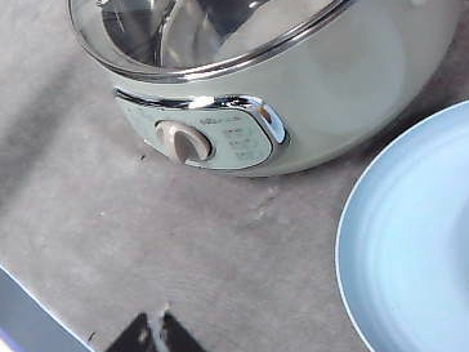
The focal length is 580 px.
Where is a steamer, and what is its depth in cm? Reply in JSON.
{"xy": [338, 78], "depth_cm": 32.9}
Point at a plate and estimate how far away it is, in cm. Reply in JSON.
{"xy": [415, 283], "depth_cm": 34.7}
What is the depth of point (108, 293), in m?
0.459
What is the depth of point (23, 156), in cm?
57.9
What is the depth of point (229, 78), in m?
0.321
